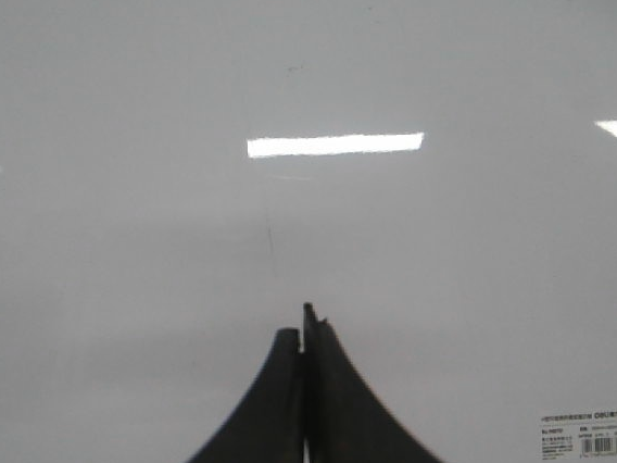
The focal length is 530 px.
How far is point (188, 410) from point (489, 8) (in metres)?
0.29

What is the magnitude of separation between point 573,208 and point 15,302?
1.076 feet

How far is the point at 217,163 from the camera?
308 mm

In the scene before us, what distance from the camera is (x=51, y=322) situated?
314 millimetres

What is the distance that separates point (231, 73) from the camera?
304 millimetres

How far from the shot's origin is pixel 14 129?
305mm

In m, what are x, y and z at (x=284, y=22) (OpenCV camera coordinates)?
(-0.014, -0.118, 0.302)

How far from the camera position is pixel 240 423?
3.05 inches

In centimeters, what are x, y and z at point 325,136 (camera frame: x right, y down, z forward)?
(1.0, -5.5, 30.7)

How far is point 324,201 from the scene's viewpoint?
1.017 ft

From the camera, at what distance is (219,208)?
1.015 ft

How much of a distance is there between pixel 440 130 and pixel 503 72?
48mm

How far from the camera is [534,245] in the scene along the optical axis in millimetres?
315

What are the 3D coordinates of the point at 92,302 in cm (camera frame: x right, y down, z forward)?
(-12.6, 4.2, 31.3)

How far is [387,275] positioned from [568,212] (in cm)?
11.0

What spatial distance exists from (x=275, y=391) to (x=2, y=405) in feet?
0.99

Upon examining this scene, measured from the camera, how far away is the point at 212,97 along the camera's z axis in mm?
305

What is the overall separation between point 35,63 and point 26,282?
12.6 cm
